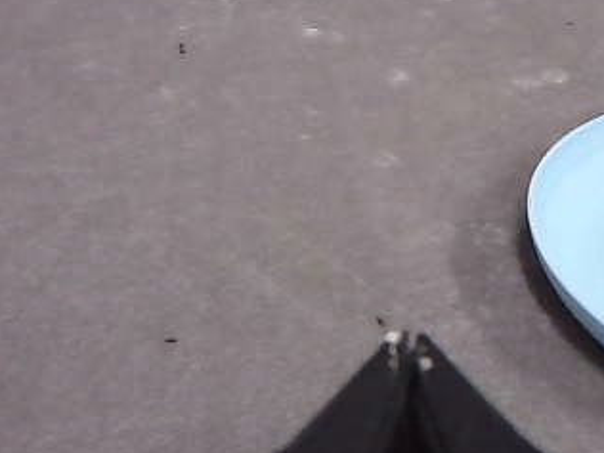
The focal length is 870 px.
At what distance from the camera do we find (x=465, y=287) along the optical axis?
12.79 inches

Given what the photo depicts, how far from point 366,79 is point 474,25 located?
0.330 ft

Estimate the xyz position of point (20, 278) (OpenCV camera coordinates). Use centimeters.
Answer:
(-10.5, 1.9, 34.7)

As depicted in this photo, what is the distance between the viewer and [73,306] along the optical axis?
331 millimetres

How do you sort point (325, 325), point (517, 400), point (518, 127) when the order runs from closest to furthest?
point (517, 400) < point (325, 325) < point (518, 127)

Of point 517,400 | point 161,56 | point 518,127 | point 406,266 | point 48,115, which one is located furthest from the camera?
point 161,56

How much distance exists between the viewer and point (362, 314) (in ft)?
1.039

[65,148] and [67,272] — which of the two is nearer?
[67,272]

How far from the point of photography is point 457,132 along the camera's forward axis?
42.1 centimetres

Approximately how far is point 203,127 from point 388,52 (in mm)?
128

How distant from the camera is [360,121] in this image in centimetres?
43.5

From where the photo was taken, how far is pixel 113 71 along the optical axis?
1.618 feet

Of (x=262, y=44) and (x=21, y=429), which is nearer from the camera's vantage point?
(x=21, y=429)

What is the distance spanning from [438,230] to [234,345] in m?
0.101

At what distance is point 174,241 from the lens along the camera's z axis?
1.181ft

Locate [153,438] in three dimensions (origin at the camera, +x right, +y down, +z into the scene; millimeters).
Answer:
(-45, 65, 278)

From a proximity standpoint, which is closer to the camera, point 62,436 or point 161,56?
point 62,436

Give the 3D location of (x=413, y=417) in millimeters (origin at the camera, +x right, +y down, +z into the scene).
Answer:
(14, 24, 109)

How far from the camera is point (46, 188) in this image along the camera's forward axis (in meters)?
0.398

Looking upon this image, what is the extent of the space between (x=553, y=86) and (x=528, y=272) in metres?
0.166

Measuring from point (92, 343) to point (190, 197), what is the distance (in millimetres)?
92

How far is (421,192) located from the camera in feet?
1.245

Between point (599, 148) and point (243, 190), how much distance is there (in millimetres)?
157
